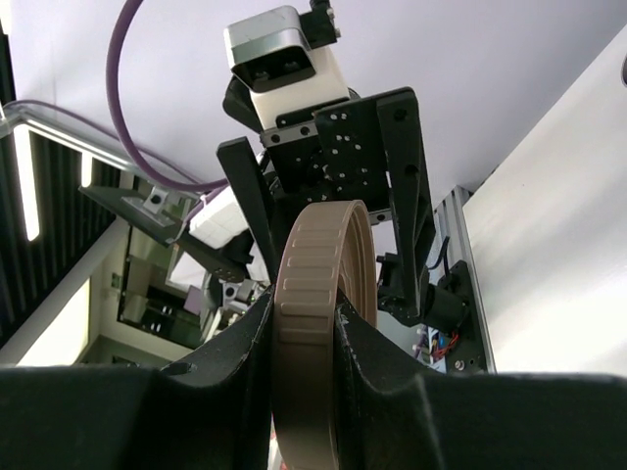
Tell me which of the spot at pixel (77, 96) and the spot at pixel (86, 344) sits nearer to the lens.
the spot at pixel (77, 96)
Farther one, the spot at pixel (37, 39) or the spot at pixel (103, 249)?
the spot at pixel (103, 249)
Guess how far the spot at pixel (567, 319) is from the lens. Answer in centimeters.
40.6 cm
